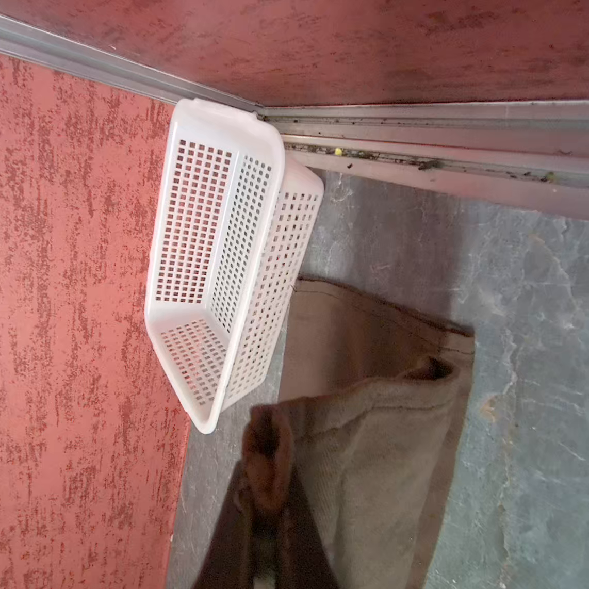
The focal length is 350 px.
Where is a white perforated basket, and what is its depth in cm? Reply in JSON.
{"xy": [238, 204], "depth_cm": 53.9}
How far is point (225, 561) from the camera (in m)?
0.06
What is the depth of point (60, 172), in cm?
46.9
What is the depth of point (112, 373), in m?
0.61
